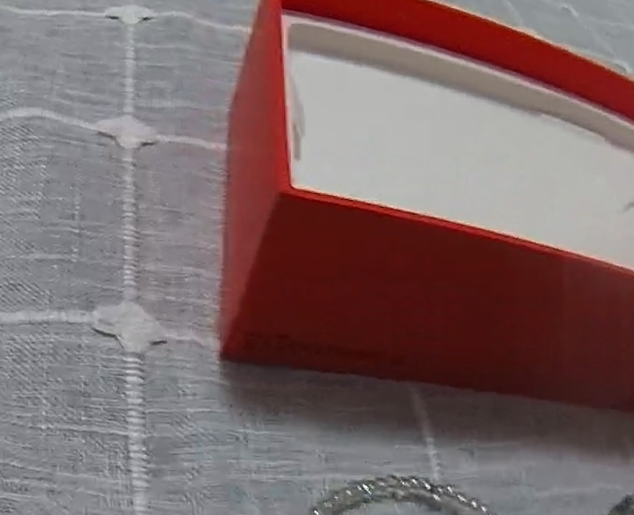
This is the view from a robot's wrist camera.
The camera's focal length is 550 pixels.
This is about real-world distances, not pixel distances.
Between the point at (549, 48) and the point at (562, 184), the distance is 5cm.
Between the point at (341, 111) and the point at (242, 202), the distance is 3cm.
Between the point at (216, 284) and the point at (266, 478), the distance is 5cm.
